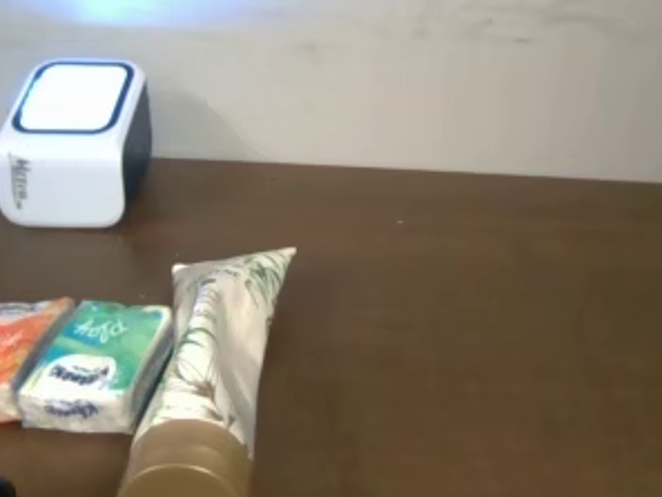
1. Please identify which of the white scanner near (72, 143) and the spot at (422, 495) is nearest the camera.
The spot at (422, 495) is closest.
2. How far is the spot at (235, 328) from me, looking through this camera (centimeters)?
Around 36 centimeters.
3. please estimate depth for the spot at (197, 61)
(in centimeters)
Approximately 61 centimeters.
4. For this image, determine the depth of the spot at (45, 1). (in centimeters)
It's about 60 centimeters away.
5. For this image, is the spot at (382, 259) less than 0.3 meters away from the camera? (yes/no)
No.
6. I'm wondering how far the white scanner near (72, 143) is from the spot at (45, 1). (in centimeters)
I'd say 16 centimeters.
